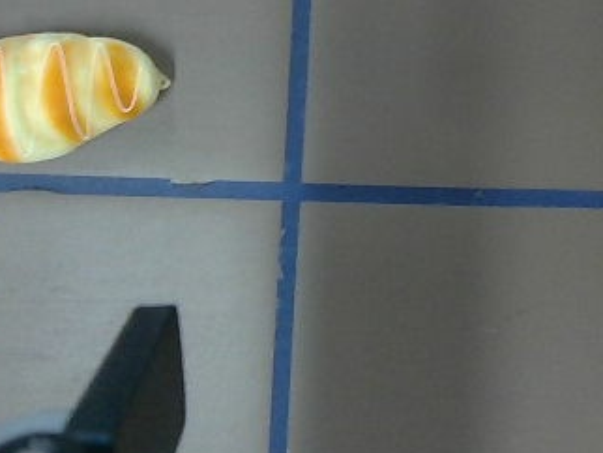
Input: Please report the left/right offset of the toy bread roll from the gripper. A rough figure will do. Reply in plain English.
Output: That's 19 cm left.
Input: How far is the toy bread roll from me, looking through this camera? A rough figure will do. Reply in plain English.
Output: Somewhere near 42 cm.
